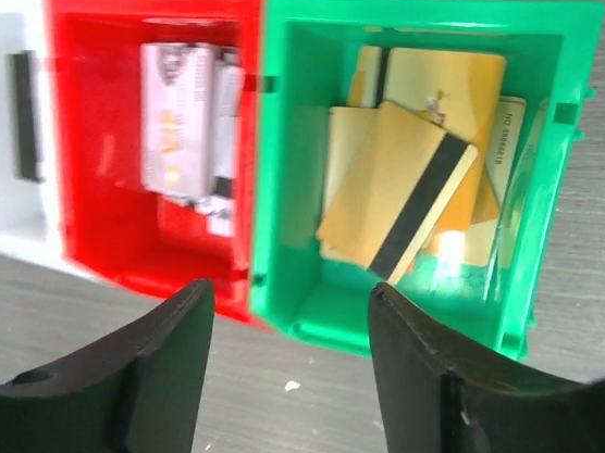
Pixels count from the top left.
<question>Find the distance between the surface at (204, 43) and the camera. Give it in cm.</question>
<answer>26.2 cm</answer>
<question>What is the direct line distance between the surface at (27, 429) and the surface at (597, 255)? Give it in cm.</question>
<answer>26.2 cm</answer>
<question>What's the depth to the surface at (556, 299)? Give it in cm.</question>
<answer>25.1 cm</answer>
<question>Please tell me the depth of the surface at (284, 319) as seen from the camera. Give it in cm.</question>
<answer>24.7 cm</answer>
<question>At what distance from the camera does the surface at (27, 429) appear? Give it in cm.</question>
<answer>4.8 cm</answer>
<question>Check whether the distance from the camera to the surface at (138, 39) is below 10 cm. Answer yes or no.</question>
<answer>no</answer>
